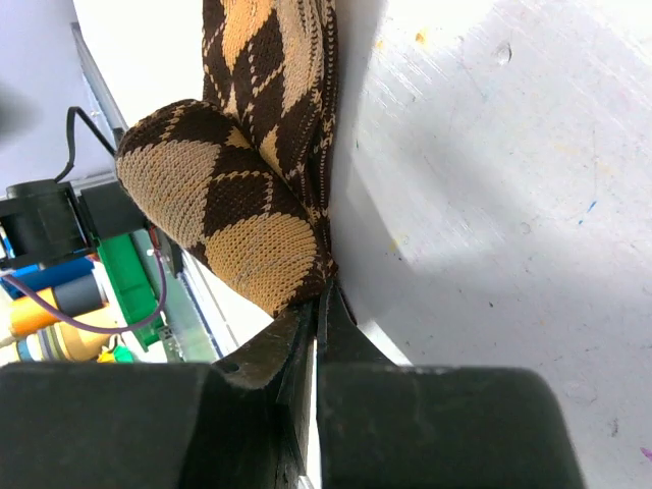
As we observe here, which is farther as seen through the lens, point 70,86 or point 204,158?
point 70,86

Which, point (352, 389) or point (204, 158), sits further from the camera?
point (204, 158)

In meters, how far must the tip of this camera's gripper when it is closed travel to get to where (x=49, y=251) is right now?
0.379

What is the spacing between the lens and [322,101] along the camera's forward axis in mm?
114

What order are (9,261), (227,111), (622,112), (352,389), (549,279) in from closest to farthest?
1. (352,389)
2. (622,112)
3. (549,279)
4. (227,111)
5. (9,261)

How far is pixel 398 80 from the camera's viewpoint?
0.096 metres

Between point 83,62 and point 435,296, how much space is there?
2.235ft

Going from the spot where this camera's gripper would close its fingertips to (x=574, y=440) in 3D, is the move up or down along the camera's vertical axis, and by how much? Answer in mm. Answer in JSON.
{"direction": "down", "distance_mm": 26}

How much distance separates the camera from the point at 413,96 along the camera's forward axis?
94 mm

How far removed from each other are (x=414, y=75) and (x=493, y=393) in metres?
0.078

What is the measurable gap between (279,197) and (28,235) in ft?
1.265

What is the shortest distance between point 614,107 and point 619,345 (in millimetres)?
43

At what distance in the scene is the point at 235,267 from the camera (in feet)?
0.409

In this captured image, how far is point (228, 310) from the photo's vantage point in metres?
0.343

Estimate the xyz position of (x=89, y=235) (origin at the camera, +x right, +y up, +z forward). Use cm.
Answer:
(-26.6, 0.7, 43.1)

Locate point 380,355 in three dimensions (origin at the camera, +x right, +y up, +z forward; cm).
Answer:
(0.9, -2.3, 8.1)

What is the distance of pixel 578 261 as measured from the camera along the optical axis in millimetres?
74

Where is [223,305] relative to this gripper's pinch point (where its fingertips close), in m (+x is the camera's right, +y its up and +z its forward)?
(-0.092, -0.036, 0.201)

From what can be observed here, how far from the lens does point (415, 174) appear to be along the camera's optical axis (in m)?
0.102

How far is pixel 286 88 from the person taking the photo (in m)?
0.120

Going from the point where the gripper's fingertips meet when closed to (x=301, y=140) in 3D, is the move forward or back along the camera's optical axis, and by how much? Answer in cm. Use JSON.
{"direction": "back", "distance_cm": 2.7}

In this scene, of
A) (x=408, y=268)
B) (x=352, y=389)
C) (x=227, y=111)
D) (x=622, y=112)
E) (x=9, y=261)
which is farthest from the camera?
(x=9, y=261)

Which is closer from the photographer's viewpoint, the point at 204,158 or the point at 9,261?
the point at 204,158

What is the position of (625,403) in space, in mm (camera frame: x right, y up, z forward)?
(56, -31, 76)

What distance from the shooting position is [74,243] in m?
0.418

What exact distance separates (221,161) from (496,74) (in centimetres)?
8.7

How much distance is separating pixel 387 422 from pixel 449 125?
73mm
